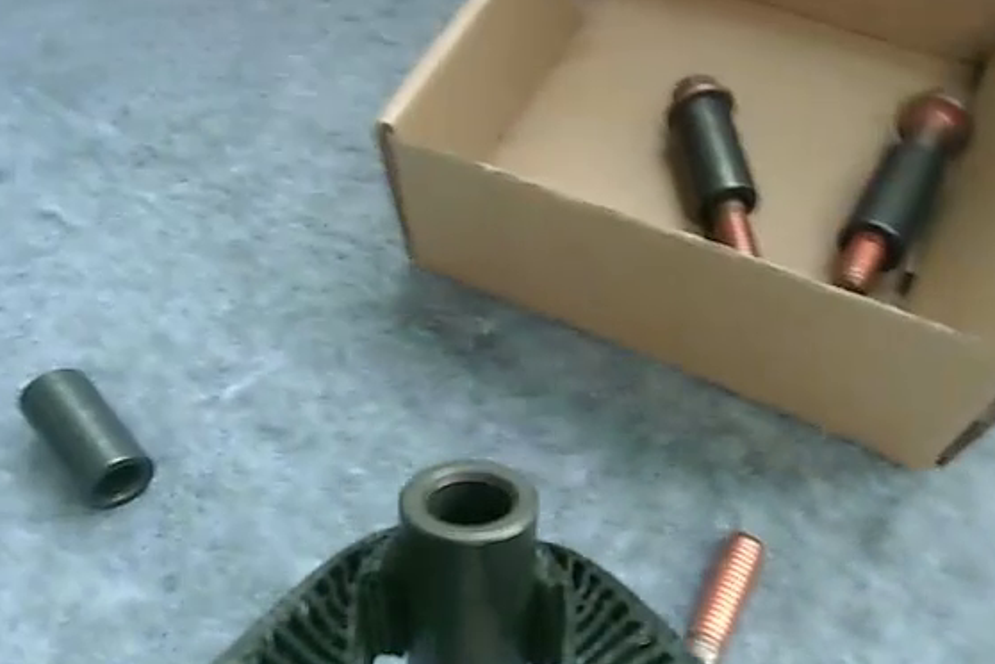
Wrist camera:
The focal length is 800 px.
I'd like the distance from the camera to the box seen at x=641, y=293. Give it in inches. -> Somewhere near 7.6in.
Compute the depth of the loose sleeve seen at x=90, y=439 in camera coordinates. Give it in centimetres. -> Looks like 19.2cm.
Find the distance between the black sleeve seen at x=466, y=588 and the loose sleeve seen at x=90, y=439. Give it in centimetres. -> Straight line: 13.0cm.
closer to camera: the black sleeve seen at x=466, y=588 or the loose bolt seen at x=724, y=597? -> The closer one is the black sleeve.
